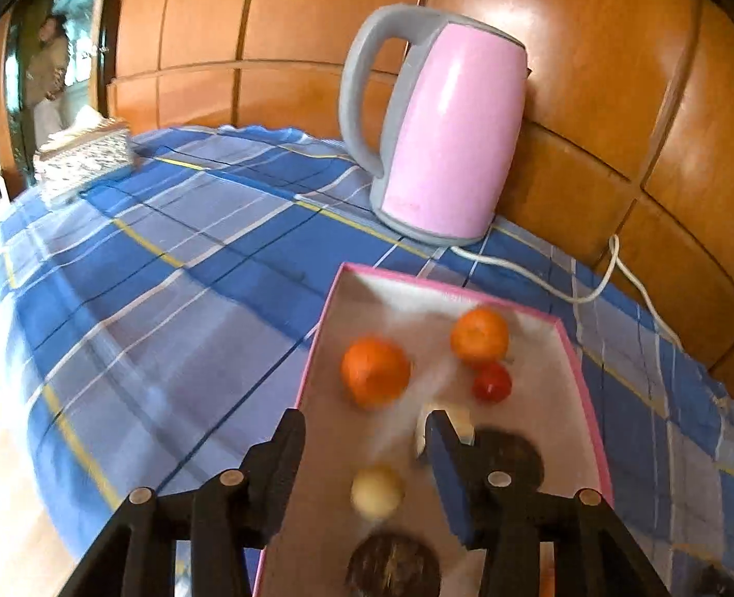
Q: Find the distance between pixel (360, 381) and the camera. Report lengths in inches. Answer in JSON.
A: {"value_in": 6.2}
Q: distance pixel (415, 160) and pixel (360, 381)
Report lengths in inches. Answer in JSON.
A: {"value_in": 8.5}
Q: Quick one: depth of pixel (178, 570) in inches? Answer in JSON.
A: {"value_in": 3.3}
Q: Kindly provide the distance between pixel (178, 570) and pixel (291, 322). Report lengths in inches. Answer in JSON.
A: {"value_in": 6.7}
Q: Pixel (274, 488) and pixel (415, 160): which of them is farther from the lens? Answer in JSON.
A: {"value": "pixel (415, 160)"}
